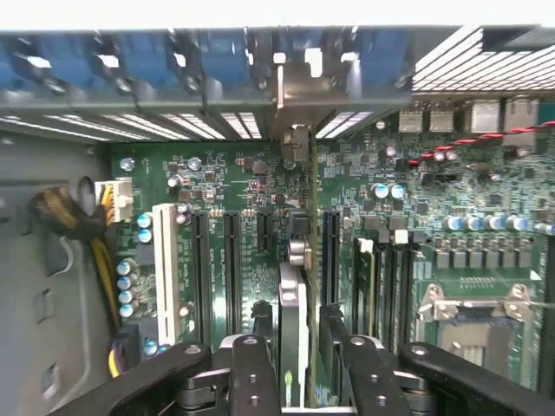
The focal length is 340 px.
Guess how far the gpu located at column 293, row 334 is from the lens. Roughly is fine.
Around 0.14 metres.
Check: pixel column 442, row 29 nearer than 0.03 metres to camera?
no
